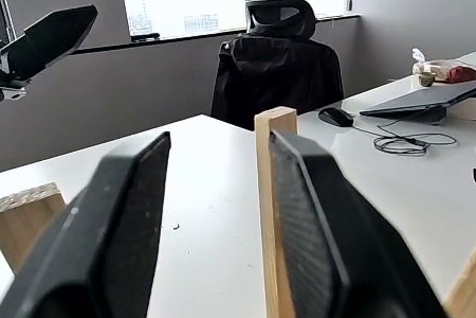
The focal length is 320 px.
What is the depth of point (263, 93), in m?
1.129
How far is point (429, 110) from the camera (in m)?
0.920
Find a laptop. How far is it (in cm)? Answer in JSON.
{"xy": [406, 106], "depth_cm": 84.0}
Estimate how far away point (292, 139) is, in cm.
8.9
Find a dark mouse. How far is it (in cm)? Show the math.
Position in the image: (336, 117)
Edges: (318, 112), (352, 121)
Size in pixels = √((352 − 318)² + (121 − 112)²) = 35 px
Real size ≈ 10.0 cm
Depth = focal length × real size / size in pixels = 320 × 10.0 / 35 = 91.4 cm
